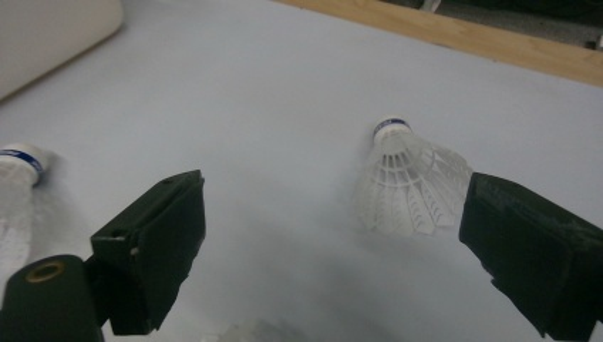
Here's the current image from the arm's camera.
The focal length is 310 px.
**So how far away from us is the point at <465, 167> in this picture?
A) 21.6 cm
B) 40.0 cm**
A

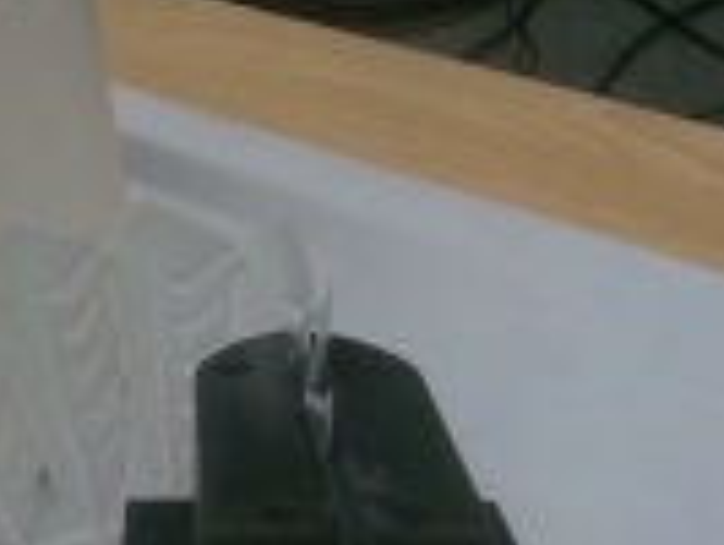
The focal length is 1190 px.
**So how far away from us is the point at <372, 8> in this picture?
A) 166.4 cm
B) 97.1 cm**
A

